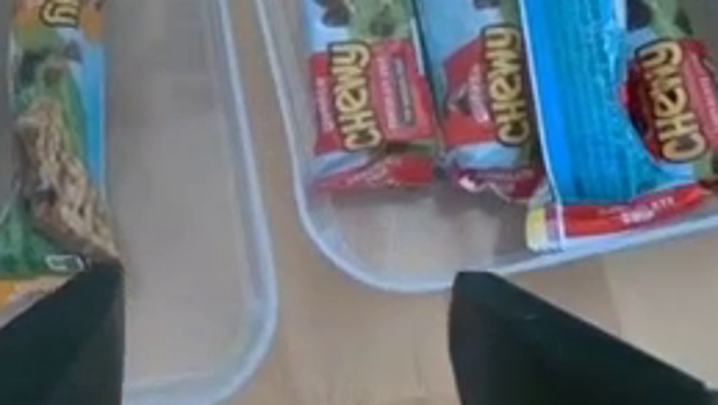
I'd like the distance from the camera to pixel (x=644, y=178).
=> 0.244 meters
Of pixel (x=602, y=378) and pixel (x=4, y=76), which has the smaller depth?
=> pixel (x=602, y=378)
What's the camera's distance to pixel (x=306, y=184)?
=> 0.273 meters
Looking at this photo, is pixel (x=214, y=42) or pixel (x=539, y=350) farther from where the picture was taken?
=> pixel (x=214, y=42)
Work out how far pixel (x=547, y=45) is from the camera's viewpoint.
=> 0.247 meters
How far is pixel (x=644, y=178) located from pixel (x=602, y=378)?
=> 0.172 meters
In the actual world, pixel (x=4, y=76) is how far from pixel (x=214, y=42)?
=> 0.067 meters
